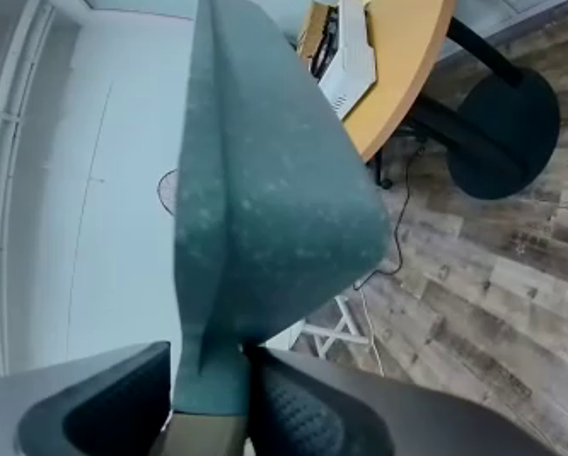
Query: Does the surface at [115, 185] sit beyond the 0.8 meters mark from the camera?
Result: yes
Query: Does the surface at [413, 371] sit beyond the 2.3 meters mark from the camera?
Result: no
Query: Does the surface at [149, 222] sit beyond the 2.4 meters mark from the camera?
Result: no
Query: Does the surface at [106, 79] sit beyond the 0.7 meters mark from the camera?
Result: yes
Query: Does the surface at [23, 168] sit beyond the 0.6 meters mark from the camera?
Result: yes
